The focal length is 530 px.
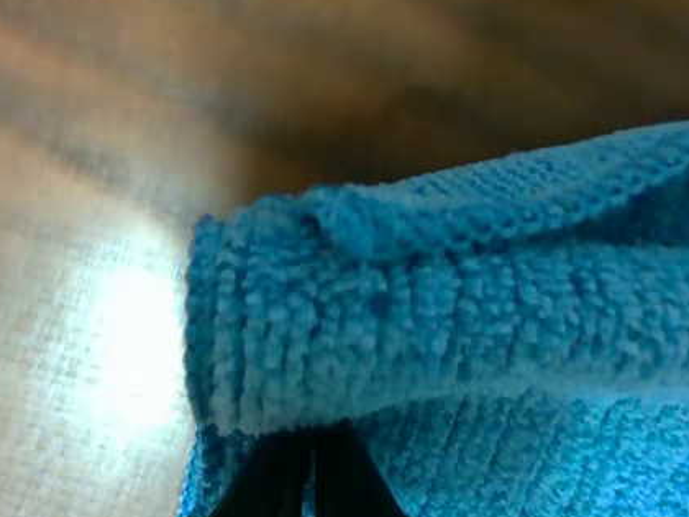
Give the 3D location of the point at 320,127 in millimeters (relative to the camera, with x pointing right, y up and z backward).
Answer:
(-4, 21, -85)

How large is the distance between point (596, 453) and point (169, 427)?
7.6 cm

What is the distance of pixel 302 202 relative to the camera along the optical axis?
79 mm

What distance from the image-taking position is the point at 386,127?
85 mm

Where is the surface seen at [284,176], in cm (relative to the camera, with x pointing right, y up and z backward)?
(-1.0, 1.3, -8.6)

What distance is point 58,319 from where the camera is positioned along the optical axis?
91 mm

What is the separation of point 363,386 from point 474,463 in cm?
3.3

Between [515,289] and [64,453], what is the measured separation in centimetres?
8.8

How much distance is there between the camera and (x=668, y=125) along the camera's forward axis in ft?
0.28

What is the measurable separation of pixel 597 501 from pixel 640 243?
0.05 meters

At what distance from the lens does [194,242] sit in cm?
8.0

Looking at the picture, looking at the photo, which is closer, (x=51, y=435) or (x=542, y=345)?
(x=542, y=345)

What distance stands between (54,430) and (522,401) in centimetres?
8.5

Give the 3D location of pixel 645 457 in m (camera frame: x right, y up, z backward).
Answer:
(0.052, -0.034, -0.096)

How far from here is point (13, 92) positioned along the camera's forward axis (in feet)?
0.26

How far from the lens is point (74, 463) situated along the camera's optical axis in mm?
100

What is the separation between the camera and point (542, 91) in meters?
0.09

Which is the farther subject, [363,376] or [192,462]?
[192,462]

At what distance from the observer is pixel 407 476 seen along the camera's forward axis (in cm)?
9.5

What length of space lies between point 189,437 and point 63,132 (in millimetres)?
59
